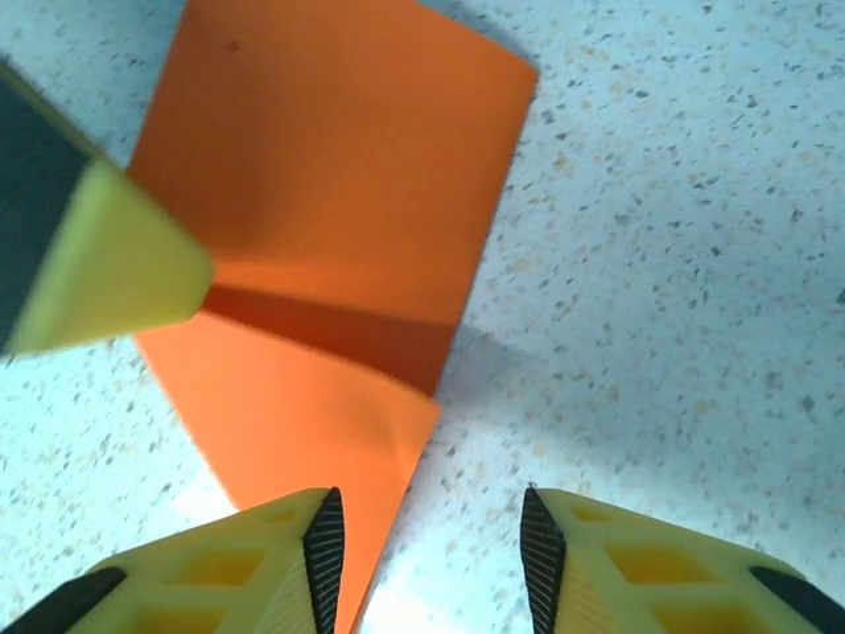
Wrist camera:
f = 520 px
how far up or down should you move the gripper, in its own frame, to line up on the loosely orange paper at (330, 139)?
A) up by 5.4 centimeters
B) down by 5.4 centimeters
A
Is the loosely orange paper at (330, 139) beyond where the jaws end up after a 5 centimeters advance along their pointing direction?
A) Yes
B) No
A
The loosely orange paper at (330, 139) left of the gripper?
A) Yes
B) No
A
